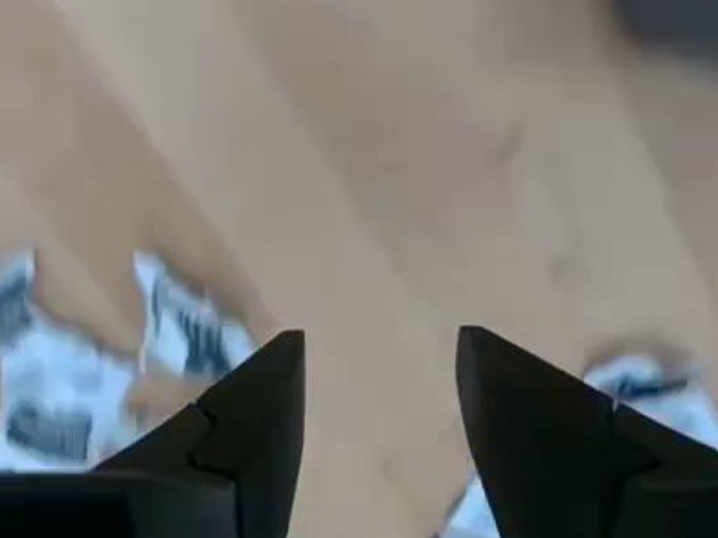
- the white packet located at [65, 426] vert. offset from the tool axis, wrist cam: Down: 8 centimetres
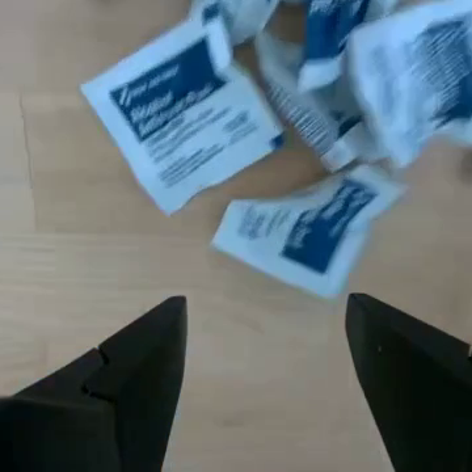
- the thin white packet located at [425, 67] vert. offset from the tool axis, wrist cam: Up: 6 centimetres
